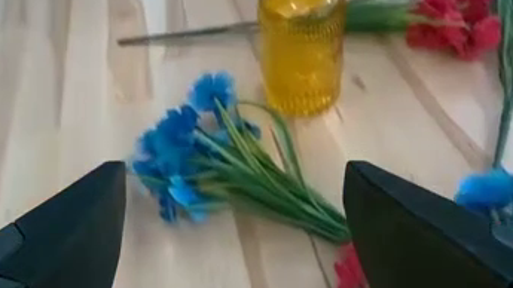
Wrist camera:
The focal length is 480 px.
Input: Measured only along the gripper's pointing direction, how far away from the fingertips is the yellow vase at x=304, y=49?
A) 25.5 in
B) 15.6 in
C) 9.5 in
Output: C)
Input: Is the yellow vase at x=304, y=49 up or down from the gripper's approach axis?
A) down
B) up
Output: A)
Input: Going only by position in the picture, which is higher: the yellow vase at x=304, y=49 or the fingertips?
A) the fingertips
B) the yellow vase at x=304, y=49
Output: B)
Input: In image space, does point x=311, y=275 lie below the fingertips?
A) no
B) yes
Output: B)
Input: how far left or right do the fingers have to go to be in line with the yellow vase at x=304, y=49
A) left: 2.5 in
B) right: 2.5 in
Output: B)
